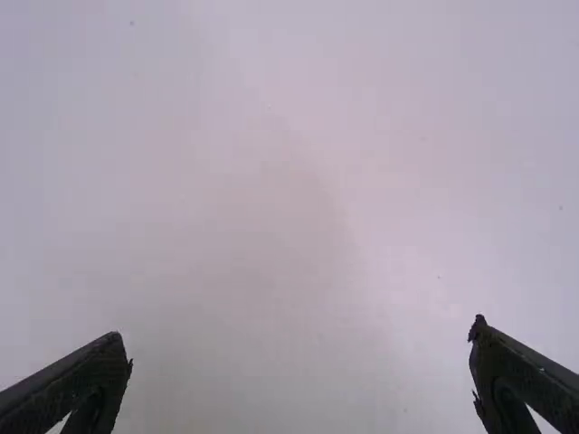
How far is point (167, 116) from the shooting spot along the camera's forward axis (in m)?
0.19

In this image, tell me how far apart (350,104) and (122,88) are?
12.9 cm

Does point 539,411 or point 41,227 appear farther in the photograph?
point 41,227

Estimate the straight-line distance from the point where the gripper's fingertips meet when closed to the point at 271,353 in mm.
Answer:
61

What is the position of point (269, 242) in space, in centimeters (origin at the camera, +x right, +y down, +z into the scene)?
(-1.3, 1.0, 16.6)

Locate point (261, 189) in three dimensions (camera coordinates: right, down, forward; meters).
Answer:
(-0.018, -0.015, 0.175)

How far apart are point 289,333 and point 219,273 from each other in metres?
0.04

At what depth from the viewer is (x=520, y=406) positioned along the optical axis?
0.08 m

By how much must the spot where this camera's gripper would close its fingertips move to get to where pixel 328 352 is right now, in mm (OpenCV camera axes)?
(13, 22, 55)

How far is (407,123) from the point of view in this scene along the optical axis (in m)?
0.18

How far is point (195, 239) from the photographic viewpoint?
0.17 meters

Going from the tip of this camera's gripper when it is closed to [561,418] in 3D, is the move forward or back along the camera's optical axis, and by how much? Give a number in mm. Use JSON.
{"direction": "back", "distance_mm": 31}

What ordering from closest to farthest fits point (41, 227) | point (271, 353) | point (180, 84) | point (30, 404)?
point (30, 404) → point (271, 353) → point (41, 227) → point (180, 84)

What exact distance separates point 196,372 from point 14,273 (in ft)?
0.33

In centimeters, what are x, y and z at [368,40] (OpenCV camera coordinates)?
(4.1, -10.4, 20.2)

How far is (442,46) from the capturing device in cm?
19.8

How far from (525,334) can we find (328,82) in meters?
0.15

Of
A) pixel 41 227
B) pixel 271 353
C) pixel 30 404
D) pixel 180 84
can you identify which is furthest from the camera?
pixel 180 84

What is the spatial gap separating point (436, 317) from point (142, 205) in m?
0.15

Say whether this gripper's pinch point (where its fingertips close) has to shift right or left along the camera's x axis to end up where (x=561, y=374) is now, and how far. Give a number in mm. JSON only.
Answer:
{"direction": "right", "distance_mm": 50}

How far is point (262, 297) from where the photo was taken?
0.16m

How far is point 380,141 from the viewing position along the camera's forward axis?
18.1 centimetres

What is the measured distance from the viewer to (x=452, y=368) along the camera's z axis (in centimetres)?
14.6

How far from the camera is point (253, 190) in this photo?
0.17 m

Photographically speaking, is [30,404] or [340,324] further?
[340,324]

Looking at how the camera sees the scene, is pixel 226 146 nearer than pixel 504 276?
No

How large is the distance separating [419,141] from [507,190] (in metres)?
0.05
